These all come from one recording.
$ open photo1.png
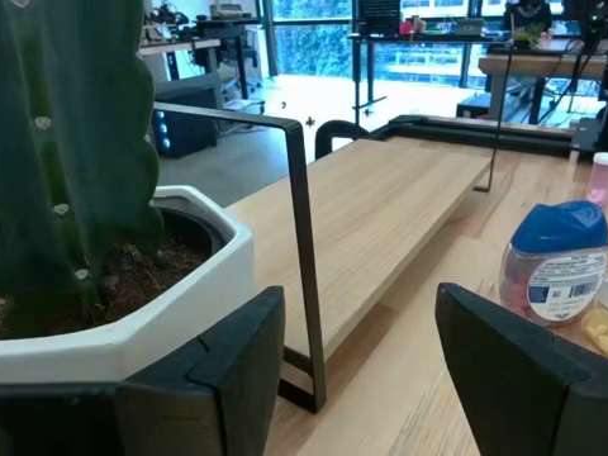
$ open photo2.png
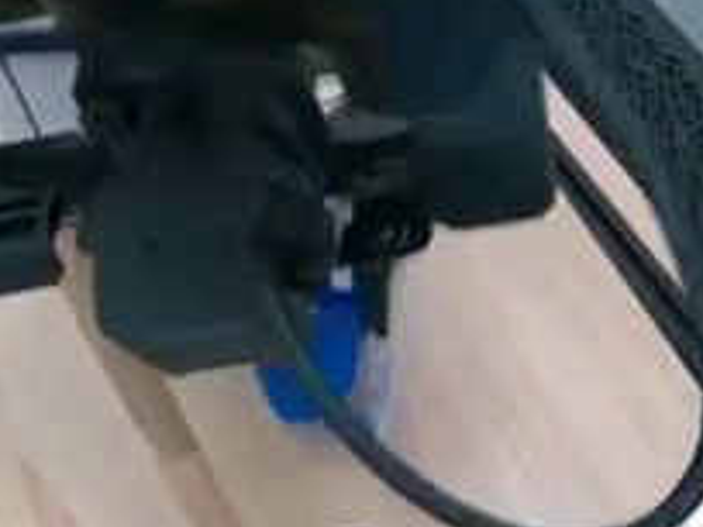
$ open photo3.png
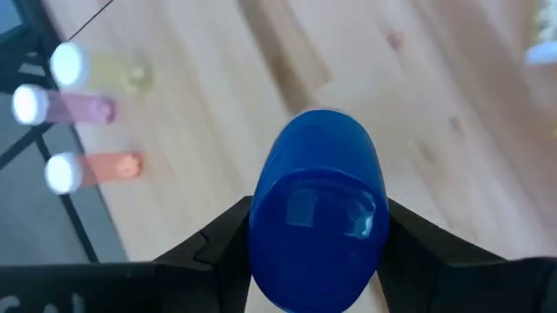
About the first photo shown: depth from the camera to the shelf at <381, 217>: 0.390 m
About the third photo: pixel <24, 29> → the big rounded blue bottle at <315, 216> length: 0.395 m
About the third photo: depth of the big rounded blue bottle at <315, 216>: 0.076 m
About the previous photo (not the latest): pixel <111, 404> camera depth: 0.524 m
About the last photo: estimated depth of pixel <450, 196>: 0.207 m
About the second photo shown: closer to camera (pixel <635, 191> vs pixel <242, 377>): pixel <242, 377>
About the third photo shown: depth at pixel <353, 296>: 0.081 m
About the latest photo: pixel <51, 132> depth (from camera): 1.607 m
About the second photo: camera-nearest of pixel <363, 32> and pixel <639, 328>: pixel <363, 32>
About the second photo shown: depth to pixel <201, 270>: 0.289 m
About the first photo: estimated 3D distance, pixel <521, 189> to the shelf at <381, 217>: 0.267 m
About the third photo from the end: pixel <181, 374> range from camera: 0.062 m
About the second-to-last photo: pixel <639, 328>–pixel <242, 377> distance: 0.173 m
